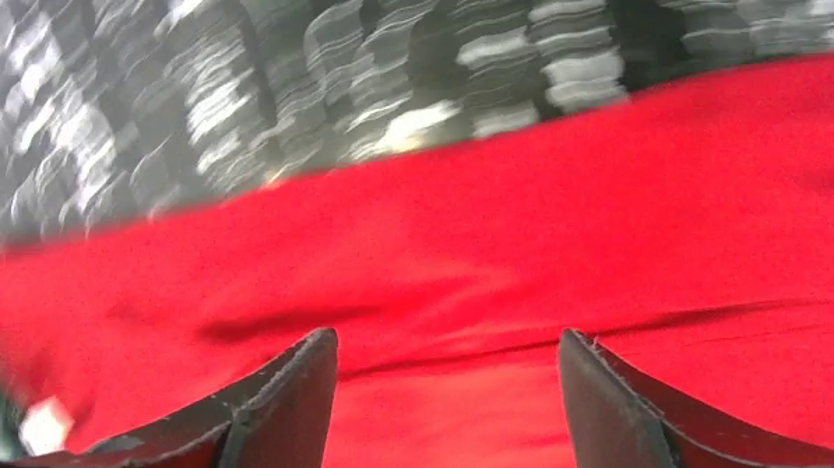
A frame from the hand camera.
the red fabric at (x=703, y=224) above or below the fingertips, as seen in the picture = above
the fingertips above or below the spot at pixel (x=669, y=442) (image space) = above
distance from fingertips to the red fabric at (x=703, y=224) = 148mm
